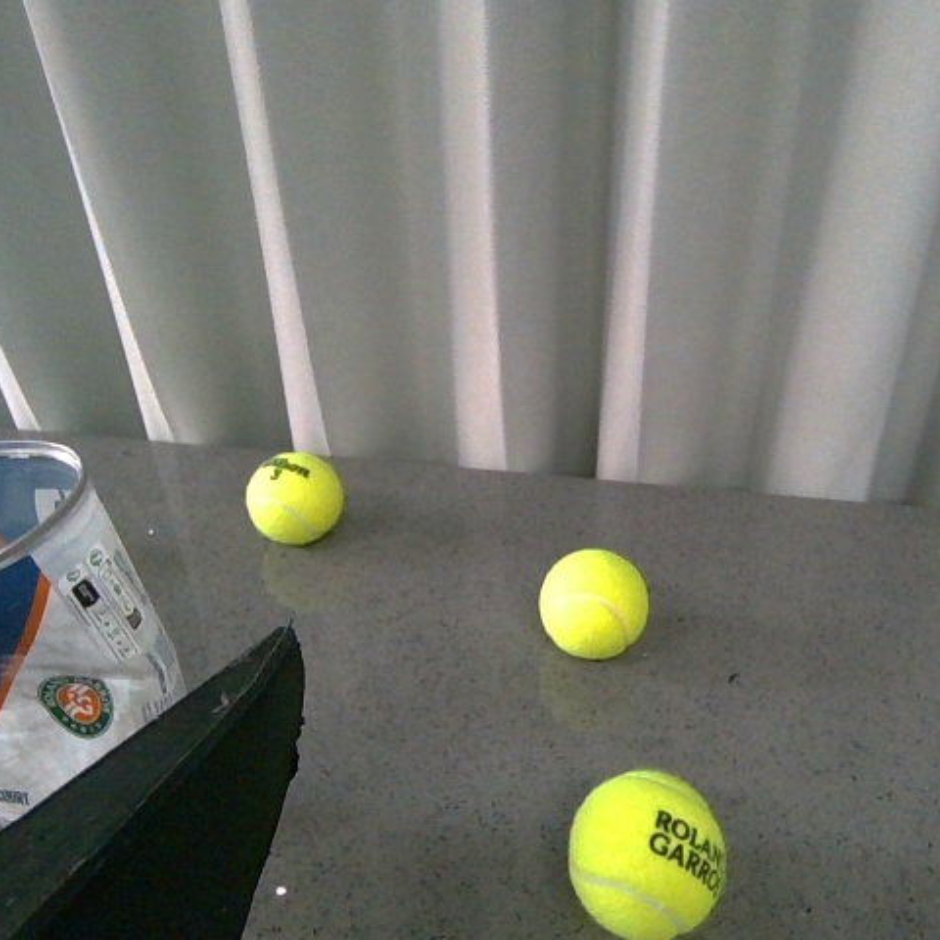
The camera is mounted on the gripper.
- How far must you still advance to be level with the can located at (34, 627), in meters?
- 0.12 metres
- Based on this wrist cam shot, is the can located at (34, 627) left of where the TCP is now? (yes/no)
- yes
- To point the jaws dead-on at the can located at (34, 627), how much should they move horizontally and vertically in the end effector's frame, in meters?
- left: 0.18 metres, down: 0.10 metres
